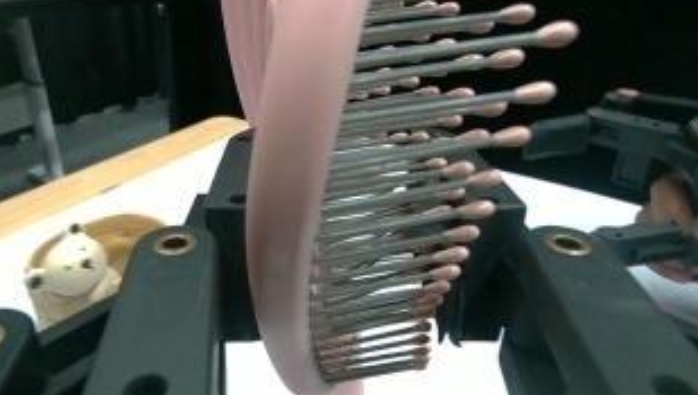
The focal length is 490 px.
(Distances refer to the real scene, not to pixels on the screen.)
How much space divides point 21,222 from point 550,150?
0.443 m

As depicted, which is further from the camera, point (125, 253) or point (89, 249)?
point (125, 253)

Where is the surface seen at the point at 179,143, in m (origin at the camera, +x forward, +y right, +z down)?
(0.614, -0.218, -0.070)

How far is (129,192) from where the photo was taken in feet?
1.501

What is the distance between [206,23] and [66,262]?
1381 mm

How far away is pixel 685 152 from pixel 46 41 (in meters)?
2.280

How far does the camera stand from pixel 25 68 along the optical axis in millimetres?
1530

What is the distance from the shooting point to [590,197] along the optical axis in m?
0.519

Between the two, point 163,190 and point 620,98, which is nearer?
point 620,98

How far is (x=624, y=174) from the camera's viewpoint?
32.2cm

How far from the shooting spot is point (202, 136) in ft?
2.102

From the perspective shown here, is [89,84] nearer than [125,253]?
No

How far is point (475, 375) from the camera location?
300 millimetres

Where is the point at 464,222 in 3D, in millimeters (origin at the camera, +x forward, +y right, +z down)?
(84, 19, 4)

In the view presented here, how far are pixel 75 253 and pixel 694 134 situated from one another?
325 millimetres

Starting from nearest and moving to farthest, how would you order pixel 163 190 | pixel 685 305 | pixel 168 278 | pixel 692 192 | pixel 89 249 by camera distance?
pixel 168 278 < pixel 89 249 < pixel 692 192 < pixel 685 305 < pixel 163 190

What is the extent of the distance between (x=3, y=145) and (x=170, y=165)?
1.961 m

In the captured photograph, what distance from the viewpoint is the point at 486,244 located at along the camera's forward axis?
0.086 m

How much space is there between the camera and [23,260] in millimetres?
357

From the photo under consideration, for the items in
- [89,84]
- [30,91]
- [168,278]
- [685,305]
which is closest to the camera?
[168,278]

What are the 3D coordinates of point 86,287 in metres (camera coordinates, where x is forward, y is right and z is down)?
(0.213, -0.119, 0.041)

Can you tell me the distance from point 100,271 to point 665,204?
299 millimetres

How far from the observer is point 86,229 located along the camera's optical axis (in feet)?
0.890
